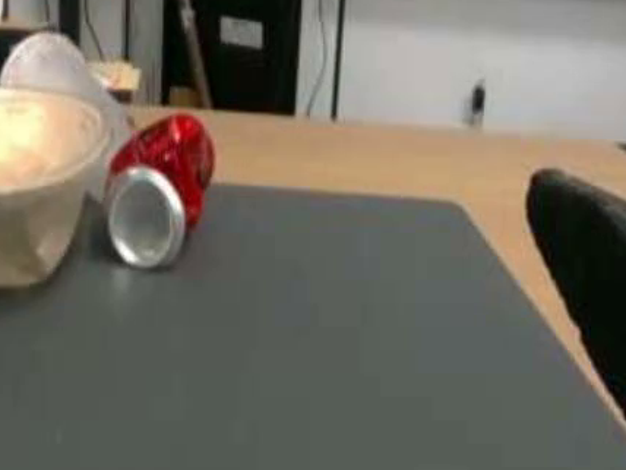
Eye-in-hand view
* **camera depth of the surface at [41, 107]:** 539 mm.
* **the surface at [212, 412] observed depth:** 356 mm.
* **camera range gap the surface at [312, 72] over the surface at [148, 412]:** 2676 mm.
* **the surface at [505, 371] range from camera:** 429 mm.
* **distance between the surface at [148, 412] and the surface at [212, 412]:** 32 mm.
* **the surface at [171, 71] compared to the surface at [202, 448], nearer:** The surface at [202, 448].
